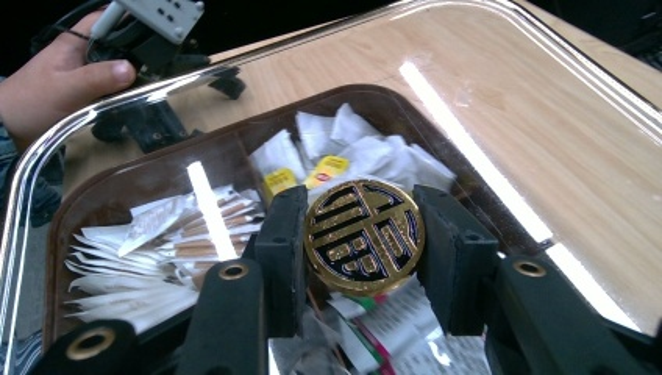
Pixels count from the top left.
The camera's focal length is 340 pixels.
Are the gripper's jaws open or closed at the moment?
Partly open, closed around something
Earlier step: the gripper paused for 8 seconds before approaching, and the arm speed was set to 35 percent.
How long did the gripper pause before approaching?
The gripper paused for 8 seconds.
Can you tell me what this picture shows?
A gripper's dark jaws are at a round gold knob on a clear lid over a brown divided tray of paper packets and tea bags, with a person's hand at the upper left.
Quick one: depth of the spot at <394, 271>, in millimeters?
roughly 85 millimeters
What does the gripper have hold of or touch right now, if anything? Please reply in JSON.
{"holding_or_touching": "round gold knob with a dark raised pattern"}
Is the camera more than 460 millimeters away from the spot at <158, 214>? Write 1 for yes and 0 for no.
0
